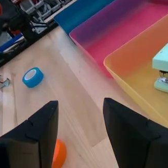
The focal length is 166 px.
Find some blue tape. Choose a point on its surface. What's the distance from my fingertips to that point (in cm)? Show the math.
Where the fingertips would meet: pixel (80, 104), depth ≈ 10.9 cm
Blue tape: pixel (32, 77), depth ≈ 48.3 cm
Ahead = object depth - fingertip depth = 48.3 - 10.9 = 37.4 cm
Right of the fingertips ≈ -10.3 cm
Down from the fingertips ≈ -1.4 cm
Straight-line distance = √(ahead² + right² + down²) = √(37.4² + (-10.3)² + (-1.4)²) = 38.8 cm
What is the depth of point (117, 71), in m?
0.33
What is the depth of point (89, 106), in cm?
33.8
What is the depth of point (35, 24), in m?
0.74
